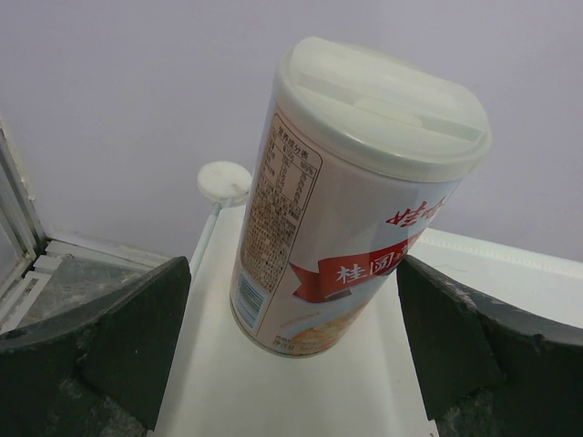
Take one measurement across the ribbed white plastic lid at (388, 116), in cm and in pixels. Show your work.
True span ≈ 6.2 cm
Edges: (277, 72), (484, 154)
Apparent span = √((484 − 277)² + (154 − 72)²) = 223 px
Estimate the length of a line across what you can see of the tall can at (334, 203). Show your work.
True span ≈ 5.9 cm
Edges: (252, 186), (428, 223)
Apparent span = √((428 − 252)² + (223 − 186)²) = 180 px
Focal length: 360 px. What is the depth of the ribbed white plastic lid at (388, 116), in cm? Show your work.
Distance from the camera = focal length × true span / apparent span = 360 × 6.2 / 223 = 10.0 cm
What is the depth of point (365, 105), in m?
0.095
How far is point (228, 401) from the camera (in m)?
0.145
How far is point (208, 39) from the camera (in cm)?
31.6
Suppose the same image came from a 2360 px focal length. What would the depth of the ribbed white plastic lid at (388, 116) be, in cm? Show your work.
Distance from the camera = focal length × true span / apparent span = 2360 × 6.2 / 223 = 65.6 cm
